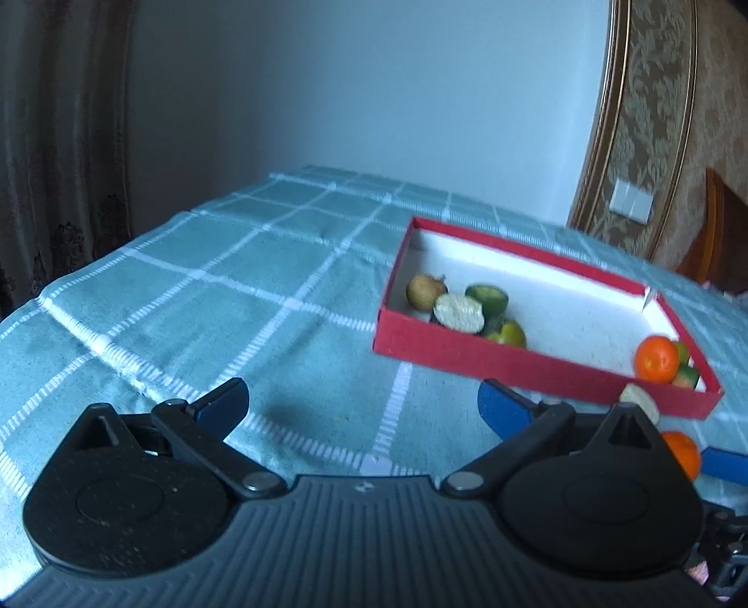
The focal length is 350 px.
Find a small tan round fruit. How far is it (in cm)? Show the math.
Pixel: (424, 288)
Opposite edges: (411, 306), (435, 277)
Size in pixels = sqrt((435 - 411)^2 + (306 - 277)^2) = 38 px
Real size: about 2.8 cm
Depth = focal length * real size / size in pixels = 350 * 2.8 / 38 = 25.8 cm
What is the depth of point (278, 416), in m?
0.165
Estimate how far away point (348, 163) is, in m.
0.814
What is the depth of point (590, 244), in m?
0.551
